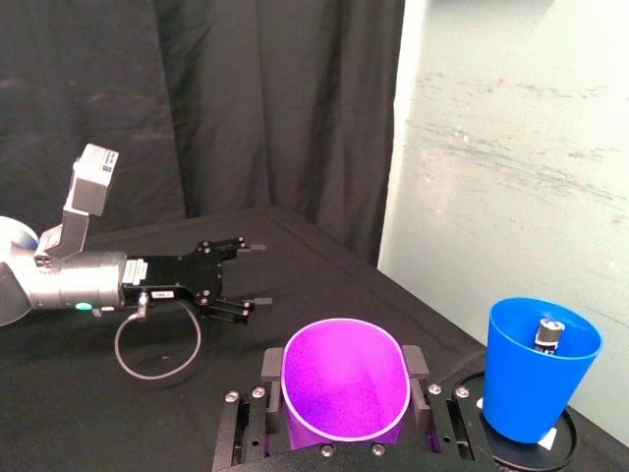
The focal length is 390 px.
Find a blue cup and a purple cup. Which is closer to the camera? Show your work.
Blue cup: at (532, 383), depth ~ 22.9 cm
Purple cup: at (346, 385), depth ~ 17.2 cm
Depths: 17.2 < 22.9
Closer: purple cup
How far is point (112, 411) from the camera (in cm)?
38.8
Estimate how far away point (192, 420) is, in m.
0.383
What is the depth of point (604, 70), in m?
0.567
